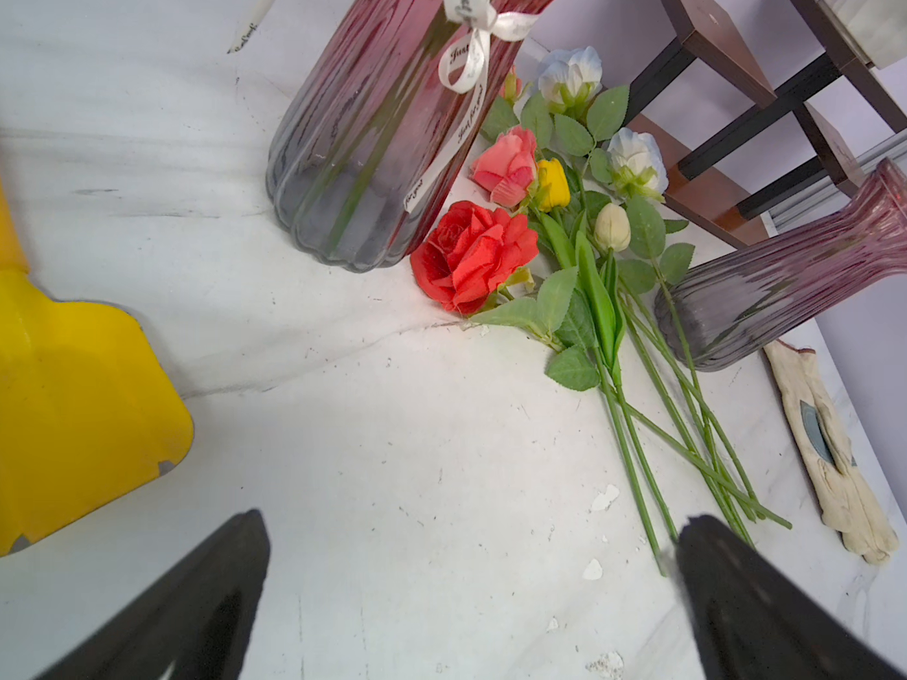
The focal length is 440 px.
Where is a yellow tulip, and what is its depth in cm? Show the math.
Pixel: (552, 180)
Opposite edges: (553, 159), (553, 208)
Span in pixels = 208 − 159 = 49 px
Physical span ≈ 4.2 cm
Depth = focal length × physical span ÷ span in pixels = 440 × 4.2 ÷ 49 = 37.7 cm
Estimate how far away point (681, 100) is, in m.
0.659
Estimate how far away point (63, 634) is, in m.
0.152
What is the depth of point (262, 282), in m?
0.245
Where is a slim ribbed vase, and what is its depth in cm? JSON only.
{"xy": [746, 296], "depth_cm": 40.0}
